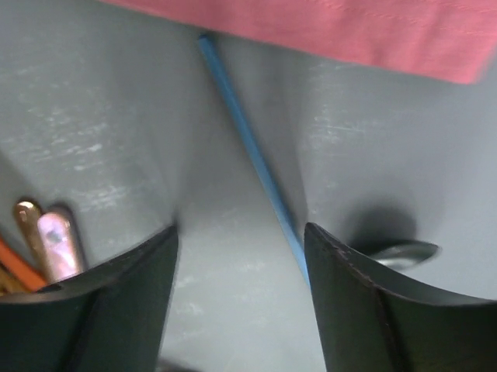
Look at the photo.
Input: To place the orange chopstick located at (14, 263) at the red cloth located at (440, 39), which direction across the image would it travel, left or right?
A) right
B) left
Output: A
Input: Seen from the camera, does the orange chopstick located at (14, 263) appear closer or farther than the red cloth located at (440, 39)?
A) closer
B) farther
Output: B
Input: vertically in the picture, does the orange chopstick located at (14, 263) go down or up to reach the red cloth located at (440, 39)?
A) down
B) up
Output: B
